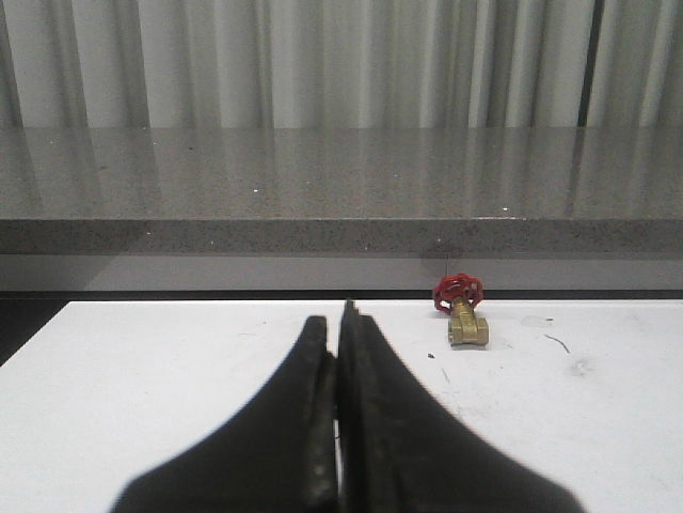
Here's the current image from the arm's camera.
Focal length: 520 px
### What's the camera depth reading for the brass valve? If it isn't there, say 'absent'.
505 mm

### Checking: how far is the point at x=553, y=94 from my camera right now?
1141 mm

### Depth reading at the point at x=628, y=210?
573 mm

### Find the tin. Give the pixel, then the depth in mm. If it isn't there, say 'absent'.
absent

